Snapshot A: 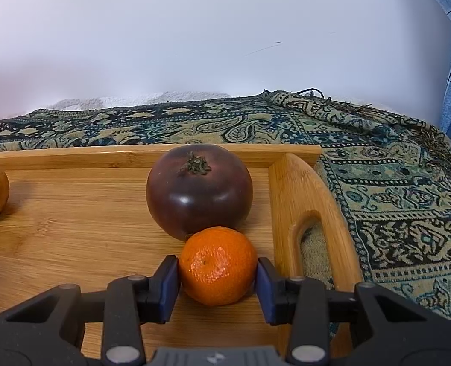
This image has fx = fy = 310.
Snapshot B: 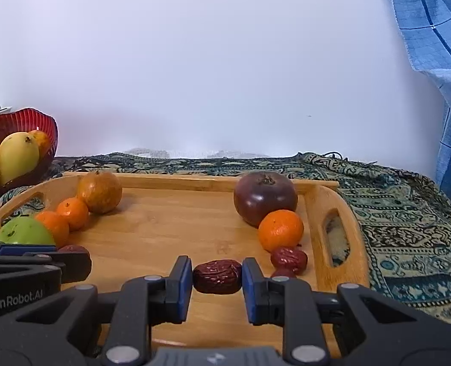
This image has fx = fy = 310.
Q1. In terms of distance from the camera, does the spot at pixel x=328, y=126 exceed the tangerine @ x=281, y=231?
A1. Yes.

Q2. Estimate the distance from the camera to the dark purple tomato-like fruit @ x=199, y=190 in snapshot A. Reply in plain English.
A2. The camera is separated from the dark purple tomato-like fruit @ x=199, y=190 in snapshot A by 174mm.

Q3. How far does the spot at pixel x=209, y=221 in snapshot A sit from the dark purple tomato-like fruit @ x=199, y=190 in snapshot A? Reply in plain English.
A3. The 3D distance between the dark purple tomato-like fruit @ x=199, y=190 in snapshot A and the spot at pixel x=209, y=221 in snapshot A comes to 18mm.

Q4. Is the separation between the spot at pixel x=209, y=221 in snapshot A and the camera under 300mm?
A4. Yes.

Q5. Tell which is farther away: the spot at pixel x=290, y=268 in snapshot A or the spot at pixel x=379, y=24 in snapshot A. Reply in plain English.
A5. Of the two, the spot at pixel x=290, y=268 in snapshot A and the spot at pixel x=379, y=24 in snapshot A, the farther is the spot at pixel x=379, y=24 in snapshot A.

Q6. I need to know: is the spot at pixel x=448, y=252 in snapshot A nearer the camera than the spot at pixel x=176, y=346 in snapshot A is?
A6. No.

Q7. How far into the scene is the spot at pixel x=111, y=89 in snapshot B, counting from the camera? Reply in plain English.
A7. The depth at the spot at pixel x=111, y=89 in snapshot B is 622mm.

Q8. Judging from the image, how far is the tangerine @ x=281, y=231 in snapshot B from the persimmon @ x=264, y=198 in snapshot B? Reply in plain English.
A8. The tangerine @ x=281, y=231 in snapshot B and the persimmon @ x=264, y=198 in snapshot B sit about 45mm from each other.

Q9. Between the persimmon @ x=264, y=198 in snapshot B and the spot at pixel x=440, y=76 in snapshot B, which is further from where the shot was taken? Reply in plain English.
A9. Out of the spot at pixel x=440, y=76 in snapshot B and the persimmon @ x=264, y=198 in snapshot B, the one further from the camera is the spot at pixel x=440, y=76 in snapshot B.

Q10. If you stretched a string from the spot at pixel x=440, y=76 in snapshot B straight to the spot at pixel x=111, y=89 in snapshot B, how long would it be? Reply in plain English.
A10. Straight-line distance, the spot at pixel x=440, y=76 in snapshot B to the spot at pixel x=111, y=89 in snapshot B: 619mm.

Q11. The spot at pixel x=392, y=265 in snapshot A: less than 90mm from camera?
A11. No.

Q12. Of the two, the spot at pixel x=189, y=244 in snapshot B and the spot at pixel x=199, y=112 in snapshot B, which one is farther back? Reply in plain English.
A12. Of the spot at pixel x=189, y=244 in snapshot B and the spot at pixel x=199, y=112 in snapshot B, the one farther from the camera is the spot at pixel x=199, y=112 in snapshot B.

